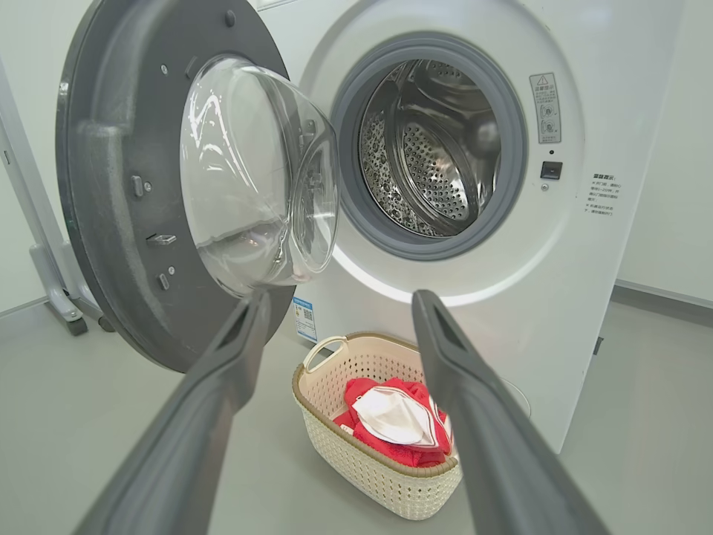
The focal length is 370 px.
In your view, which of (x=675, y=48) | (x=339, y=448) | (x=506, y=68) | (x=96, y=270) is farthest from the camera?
(x=339, y=448)

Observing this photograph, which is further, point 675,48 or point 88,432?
point 88,432

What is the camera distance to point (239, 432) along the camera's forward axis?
0.636 metres

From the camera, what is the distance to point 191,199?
1.016 feet

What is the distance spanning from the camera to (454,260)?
57.0cm

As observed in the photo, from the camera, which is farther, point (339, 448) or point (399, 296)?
point (399, 296)

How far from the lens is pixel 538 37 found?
41.4 centimetres

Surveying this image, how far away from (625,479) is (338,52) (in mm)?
784

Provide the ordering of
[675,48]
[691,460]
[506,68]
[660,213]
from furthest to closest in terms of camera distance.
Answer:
[660,213], [691,460], [506,68], [675,48]

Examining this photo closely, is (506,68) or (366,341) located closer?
(506,68)

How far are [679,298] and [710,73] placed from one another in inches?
19.61

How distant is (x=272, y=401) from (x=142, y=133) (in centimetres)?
57.8

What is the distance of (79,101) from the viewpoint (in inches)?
9.36

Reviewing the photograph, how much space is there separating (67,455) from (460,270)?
744 millimetres

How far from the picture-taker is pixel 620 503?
0.529 m

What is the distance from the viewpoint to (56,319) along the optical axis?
981 mm

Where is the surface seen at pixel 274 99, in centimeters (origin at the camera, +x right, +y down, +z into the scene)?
(-8.4, -17.1, 38.0)

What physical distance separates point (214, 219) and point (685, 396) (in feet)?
2.973

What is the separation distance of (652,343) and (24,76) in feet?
5.348

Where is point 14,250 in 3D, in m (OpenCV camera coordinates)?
(-0.934, -0.051, 0.920)

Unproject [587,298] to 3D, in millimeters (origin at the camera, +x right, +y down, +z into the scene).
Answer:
(284, 38, 469)

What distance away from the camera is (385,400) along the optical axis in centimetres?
55.2

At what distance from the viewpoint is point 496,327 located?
0.552 m
